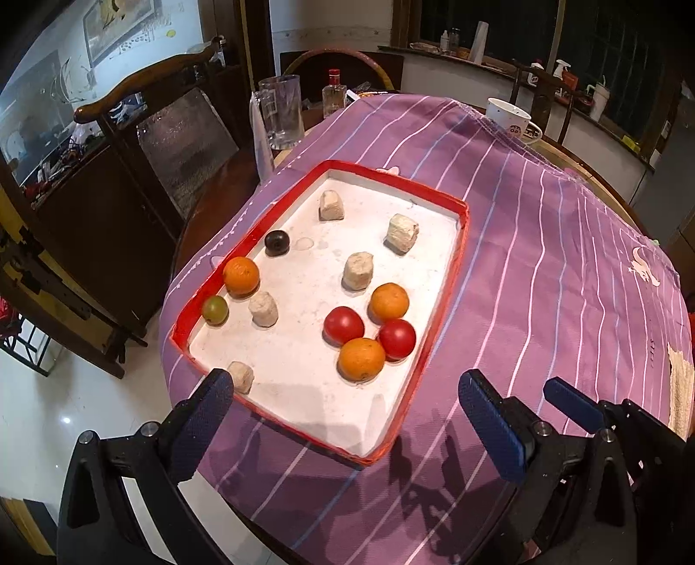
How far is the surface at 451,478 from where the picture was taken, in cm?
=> 16.6
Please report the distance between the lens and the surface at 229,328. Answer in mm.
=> 237
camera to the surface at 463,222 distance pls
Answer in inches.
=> 11.2
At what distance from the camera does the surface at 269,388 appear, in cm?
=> 20.8
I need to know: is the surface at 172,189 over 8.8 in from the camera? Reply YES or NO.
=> YES.
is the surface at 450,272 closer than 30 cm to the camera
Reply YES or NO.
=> YES.
